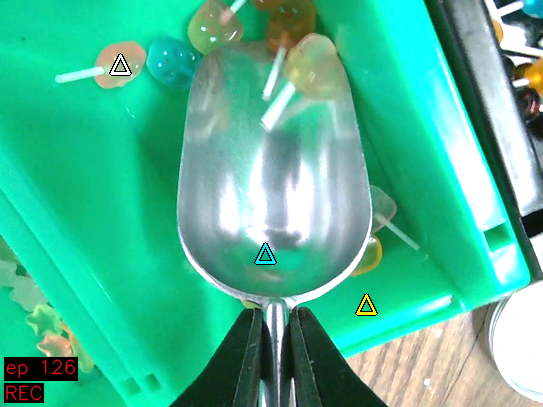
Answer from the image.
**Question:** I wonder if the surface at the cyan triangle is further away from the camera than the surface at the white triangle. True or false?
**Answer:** False

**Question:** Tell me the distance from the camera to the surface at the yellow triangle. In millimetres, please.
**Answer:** 137 mm

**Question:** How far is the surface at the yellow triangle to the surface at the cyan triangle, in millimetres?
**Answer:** 58 mm

